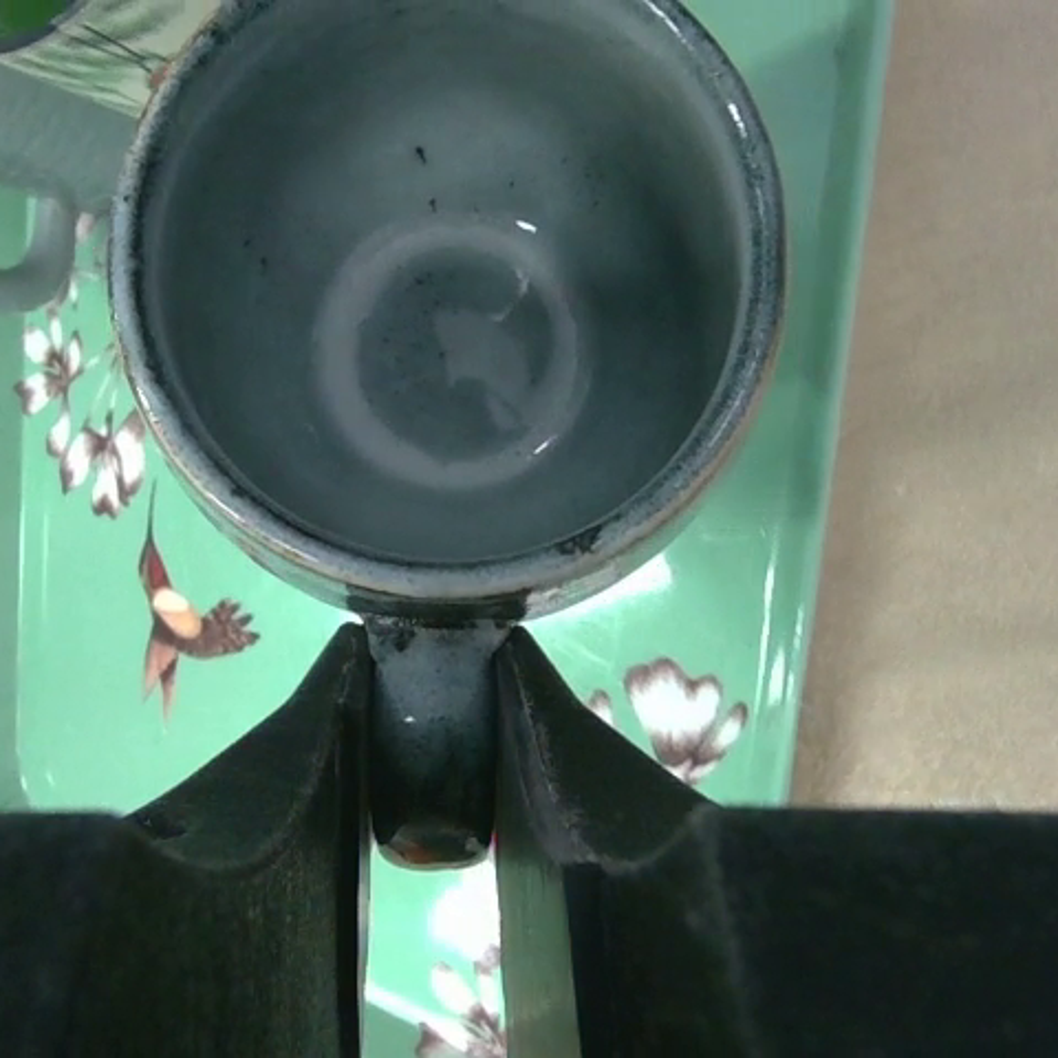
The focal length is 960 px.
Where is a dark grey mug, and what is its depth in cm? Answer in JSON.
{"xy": [450, 230], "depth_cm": 12.5}
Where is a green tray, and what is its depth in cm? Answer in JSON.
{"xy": [677, 649], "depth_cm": 22.8}
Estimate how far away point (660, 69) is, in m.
0.10
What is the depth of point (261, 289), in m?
0.12
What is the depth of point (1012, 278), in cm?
18.8
